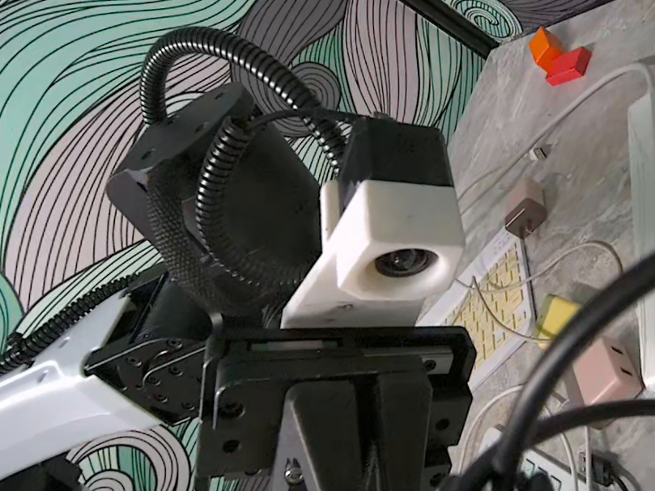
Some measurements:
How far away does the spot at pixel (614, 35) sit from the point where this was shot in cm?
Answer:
about 51.4 centimeters
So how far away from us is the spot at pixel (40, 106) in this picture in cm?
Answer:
about 85.9 centimeters
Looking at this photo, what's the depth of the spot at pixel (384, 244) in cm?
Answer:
about 15.9 centimeters
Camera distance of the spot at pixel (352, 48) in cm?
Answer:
about 90.0 centimeters
